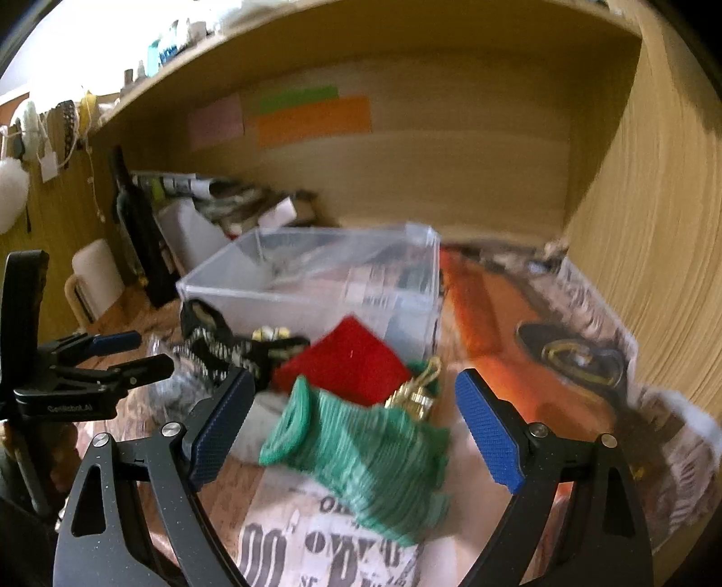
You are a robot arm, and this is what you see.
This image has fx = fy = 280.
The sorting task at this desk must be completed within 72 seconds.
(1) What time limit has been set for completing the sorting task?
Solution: 72 seconds
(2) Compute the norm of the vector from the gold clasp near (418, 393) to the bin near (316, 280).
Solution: 25.4 cm
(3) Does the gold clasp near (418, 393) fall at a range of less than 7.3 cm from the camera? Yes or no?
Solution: no
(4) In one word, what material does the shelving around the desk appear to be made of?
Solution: Wood
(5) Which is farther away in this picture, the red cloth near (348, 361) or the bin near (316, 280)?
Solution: the bin
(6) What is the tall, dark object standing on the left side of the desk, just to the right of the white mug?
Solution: It is a dark bottle.
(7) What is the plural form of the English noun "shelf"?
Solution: Shelves
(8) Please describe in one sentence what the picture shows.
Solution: Two grippers are positioned over a cluttered wooden desk on which various fabric items and a see-through container lie on a printed covering.
